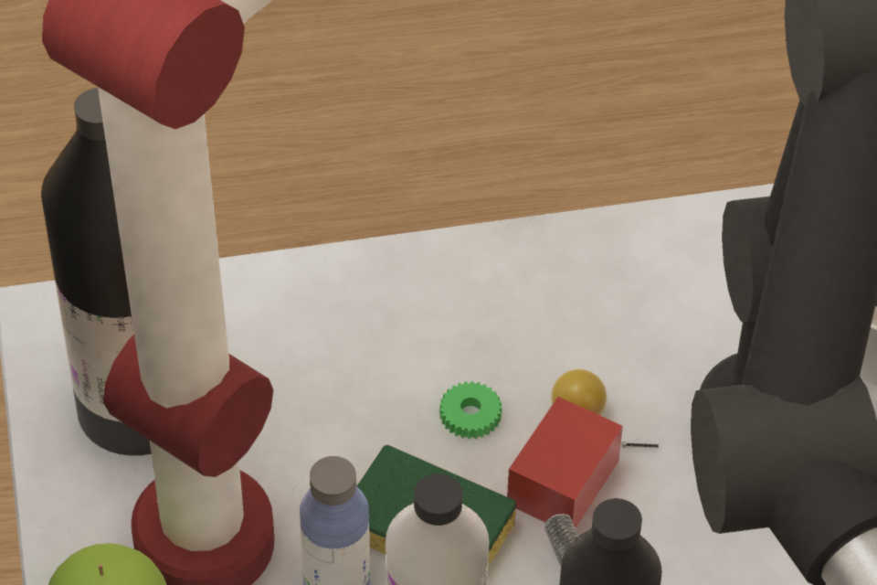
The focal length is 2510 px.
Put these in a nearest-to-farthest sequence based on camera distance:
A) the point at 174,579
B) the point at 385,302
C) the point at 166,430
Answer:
the point at 166,430 < the point at 174,579 < the point at 385,302

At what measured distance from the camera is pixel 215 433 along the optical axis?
1.557 metres

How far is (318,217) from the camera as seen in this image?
2.916 metres

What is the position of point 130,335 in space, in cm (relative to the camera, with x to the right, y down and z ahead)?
(-20.5, 2.9, 166.8)

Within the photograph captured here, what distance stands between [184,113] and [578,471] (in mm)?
494

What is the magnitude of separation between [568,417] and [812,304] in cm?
40.1

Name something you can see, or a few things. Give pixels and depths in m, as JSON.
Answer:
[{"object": "ball", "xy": [581, 389], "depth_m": 1.765}, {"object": "bottle", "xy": [437, 538], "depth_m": 1.552}]

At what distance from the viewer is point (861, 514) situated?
1334 millimetres

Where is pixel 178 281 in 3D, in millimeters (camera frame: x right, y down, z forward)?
(-151, -7, 1460)

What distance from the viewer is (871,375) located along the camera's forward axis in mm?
1810

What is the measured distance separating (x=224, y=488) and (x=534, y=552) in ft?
0.751

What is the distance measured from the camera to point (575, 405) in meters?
1.751

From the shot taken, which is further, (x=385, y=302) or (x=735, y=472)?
(x=385, y=302)

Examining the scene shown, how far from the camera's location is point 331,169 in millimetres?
2964

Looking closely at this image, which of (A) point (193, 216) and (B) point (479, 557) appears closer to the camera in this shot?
(A) point (193, 216)

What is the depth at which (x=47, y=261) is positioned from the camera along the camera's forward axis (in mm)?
2868

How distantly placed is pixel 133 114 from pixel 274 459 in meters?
0.475

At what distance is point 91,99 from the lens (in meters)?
1.562
